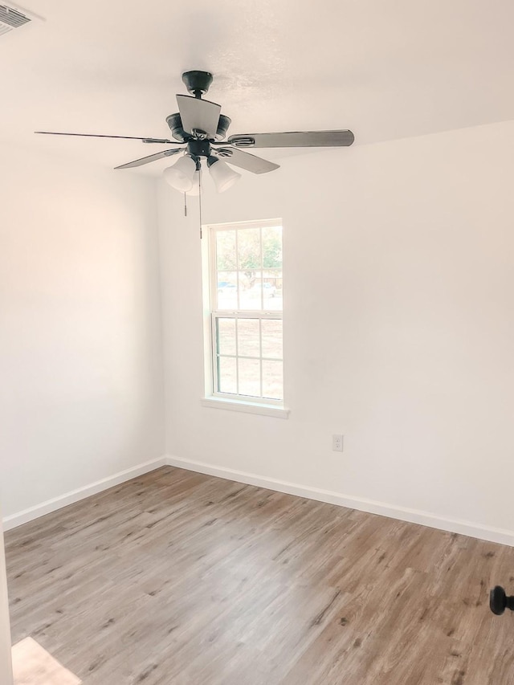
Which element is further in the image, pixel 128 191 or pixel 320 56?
pixel 128 191

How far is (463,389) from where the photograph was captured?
10.4 feet

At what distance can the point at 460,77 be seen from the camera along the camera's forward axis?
7.55 feet

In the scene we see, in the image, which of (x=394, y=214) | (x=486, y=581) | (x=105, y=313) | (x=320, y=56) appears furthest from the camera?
(x=105, y=313)

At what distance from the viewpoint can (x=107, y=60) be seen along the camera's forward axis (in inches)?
82.6

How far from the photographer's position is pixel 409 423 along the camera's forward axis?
11.1 ft

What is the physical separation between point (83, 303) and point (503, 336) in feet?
9.26

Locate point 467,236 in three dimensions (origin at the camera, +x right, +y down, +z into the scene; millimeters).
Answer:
(1253, -630, 3078)

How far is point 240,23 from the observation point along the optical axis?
1.82 m

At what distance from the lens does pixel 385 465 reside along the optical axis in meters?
3.50

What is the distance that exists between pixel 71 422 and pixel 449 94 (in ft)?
10.3

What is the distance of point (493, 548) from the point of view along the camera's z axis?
3.06m

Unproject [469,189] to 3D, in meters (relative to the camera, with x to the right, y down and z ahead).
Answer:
(1.25, -0.90, 3.05)

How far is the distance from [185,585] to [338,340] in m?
1.82

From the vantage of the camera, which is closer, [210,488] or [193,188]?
[193,188]

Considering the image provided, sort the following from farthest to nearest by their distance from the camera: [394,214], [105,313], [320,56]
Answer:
[105,313]
[394,214]
[320,56]

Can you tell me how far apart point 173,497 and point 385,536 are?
1.57 m

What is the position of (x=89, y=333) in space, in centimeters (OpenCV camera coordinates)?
(-125, -7, 385)

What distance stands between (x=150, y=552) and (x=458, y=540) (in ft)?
6.11

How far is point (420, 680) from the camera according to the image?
2039 mm

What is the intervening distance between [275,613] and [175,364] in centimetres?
241

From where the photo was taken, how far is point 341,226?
350 cm

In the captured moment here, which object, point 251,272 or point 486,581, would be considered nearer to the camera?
point 486,581
